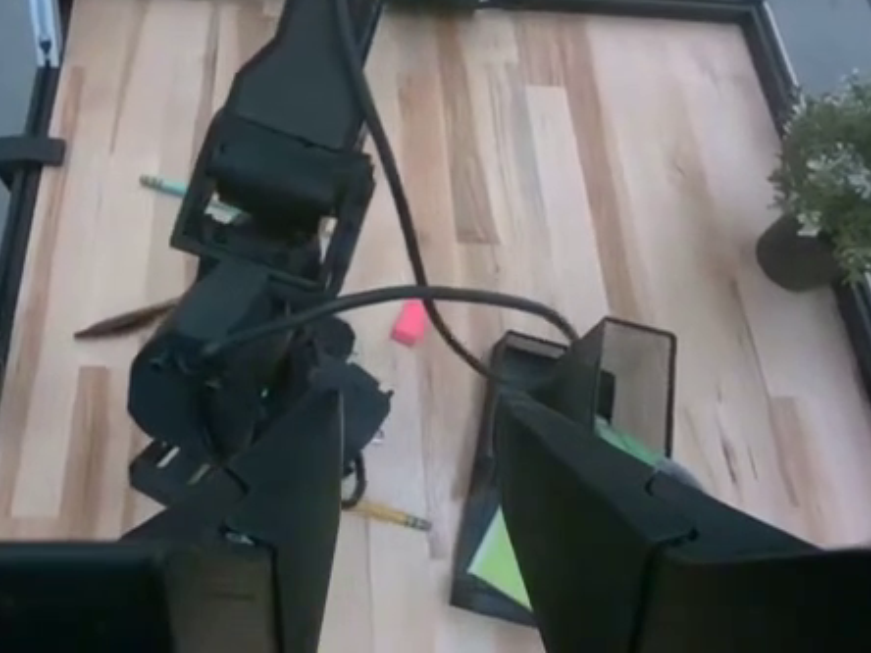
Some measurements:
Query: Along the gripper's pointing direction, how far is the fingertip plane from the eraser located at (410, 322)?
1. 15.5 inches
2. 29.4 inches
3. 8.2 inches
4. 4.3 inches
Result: 1
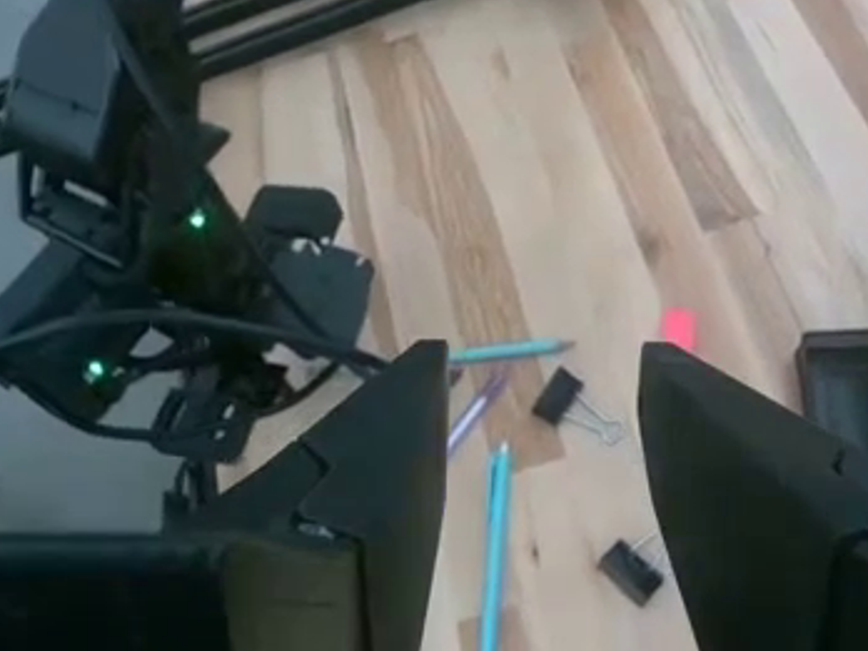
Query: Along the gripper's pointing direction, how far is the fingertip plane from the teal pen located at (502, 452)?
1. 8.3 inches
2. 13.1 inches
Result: 2
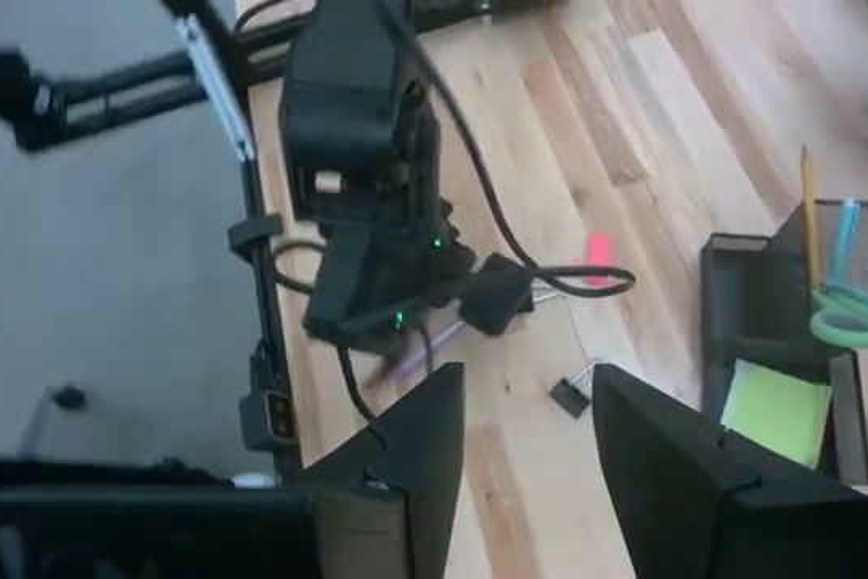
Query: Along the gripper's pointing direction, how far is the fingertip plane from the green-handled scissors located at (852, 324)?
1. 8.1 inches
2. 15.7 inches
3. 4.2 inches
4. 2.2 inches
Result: 1
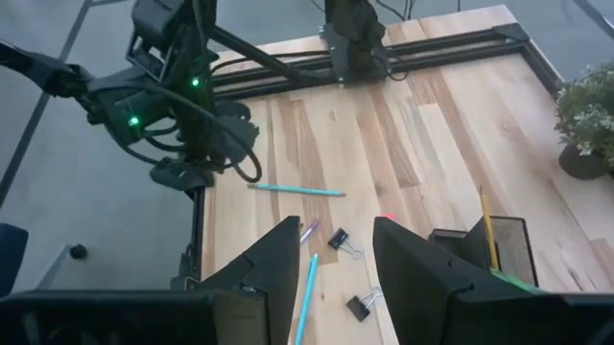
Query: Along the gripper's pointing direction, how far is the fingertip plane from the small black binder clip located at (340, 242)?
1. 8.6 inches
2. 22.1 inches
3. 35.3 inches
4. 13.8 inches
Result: 4
